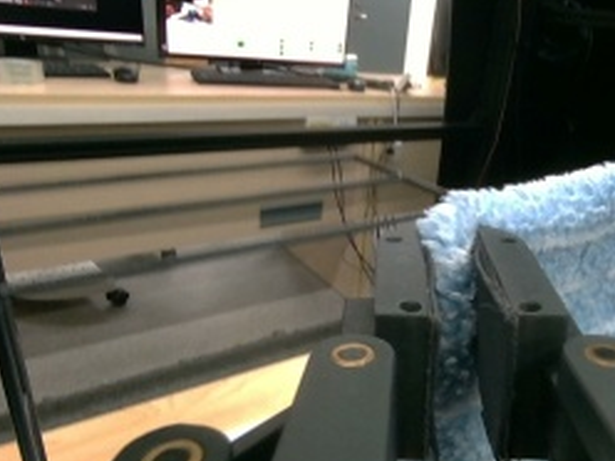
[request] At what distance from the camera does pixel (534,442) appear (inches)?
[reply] 3.0 inches
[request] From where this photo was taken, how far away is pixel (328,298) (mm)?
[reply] 1957 millimetres
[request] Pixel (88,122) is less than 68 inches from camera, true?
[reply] yes
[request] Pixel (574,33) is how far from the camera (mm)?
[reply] 1366 millimetres
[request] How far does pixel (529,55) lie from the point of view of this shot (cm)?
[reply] 140.2 centimetres
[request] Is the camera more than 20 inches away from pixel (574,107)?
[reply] yes
